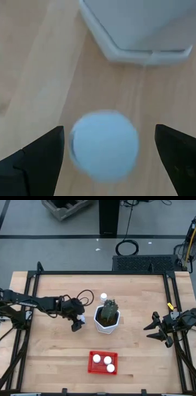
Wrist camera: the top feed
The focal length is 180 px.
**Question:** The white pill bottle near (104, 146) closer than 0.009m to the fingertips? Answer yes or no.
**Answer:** no

